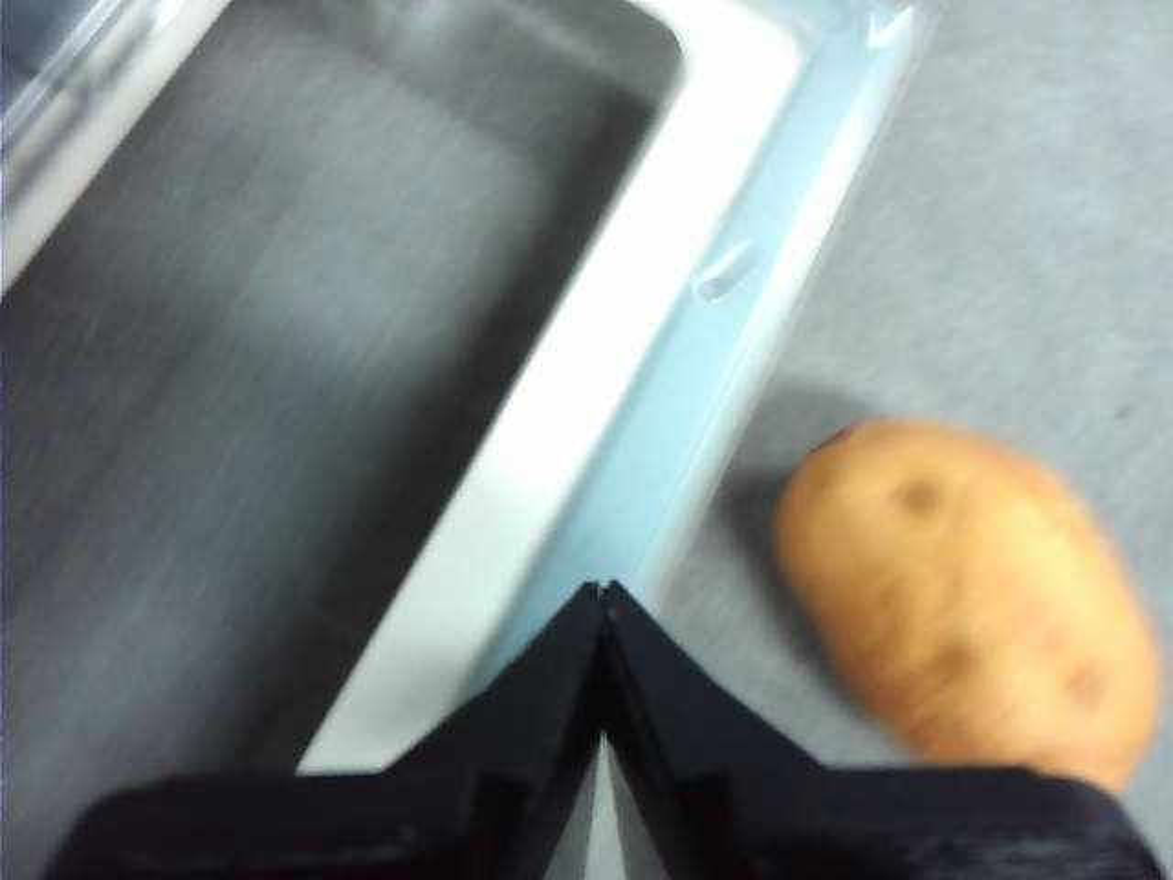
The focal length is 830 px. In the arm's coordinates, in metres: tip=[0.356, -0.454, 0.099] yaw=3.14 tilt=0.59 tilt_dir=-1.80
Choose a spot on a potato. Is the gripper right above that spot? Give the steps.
Potato: at (964, 594)
Spot straight below the gripper: (557, 636)
Offset right in the picture ~ 0.082 m
Offset up in the picture ~ 0.008 m
Picture right, in the arm's axes = (cos(yaw), sin(yaw)) = (cos(3.14), sin(3.14)) = (-1.000, 0.002)
Picture up, in the arm's axes = (-sin(yaw), cos(yaw)) = (-0.002, -1.000)
Move = offset right * picture right + offset up * picture up = 0.082 * (-1.000, 0.002) + 0.008 * (-0.002, -1.000) = (-0.082, -0.008) m
New position = tip + move = (0.356, -0.454) + (-0.082, -0.008) = (0.274, -0.462) m
Length of the move = sqrt((-0.082)**2 + (-0.008)**2) = 0.082 m
Lined up (within 0.02 m)? 0.082 >= 0.02, so no
